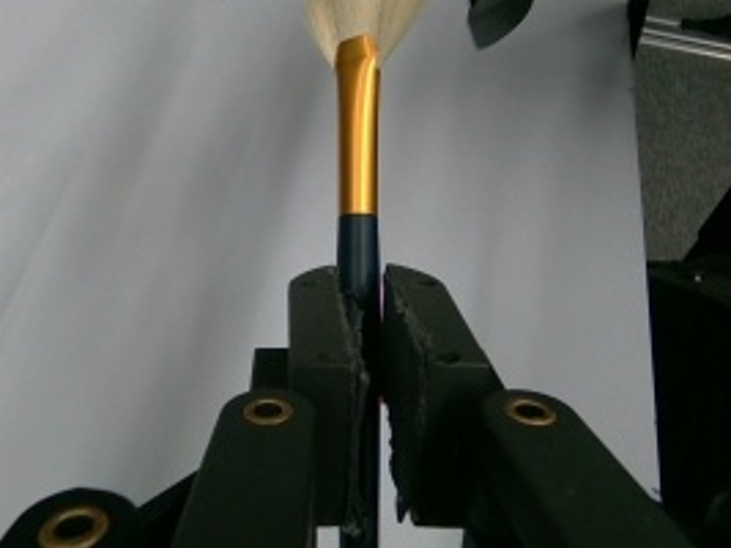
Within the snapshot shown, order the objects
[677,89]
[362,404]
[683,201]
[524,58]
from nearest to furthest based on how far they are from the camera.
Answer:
[362,404] < [524,58] < [683,201] < [677,89]

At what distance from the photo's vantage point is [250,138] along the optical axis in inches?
10.82

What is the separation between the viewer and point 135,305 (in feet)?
0.758

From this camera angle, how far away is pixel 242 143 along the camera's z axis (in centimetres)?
27.3

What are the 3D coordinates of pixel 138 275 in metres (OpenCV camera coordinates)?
(-0.094, 0.001, 0.237)

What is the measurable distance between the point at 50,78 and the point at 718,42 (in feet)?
4.540

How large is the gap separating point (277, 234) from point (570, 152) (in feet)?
0.482

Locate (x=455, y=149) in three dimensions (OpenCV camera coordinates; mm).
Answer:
(42, -59, 286)

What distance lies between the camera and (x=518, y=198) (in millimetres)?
278

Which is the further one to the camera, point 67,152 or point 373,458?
point 67,152

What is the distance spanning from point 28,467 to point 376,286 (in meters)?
0.173

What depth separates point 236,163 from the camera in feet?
0.879

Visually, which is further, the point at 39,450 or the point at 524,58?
the point at 524,58

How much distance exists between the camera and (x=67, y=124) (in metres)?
0.266

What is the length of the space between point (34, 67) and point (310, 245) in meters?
0.168

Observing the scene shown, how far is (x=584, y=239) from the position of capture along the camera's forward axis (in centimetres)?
27.2

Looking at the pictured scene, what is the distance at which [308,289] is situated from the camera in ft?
0.302

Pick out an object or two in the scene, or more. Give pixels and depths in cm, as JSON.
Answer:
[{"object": "handle", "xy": [360, 245], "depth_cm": 9.3}]
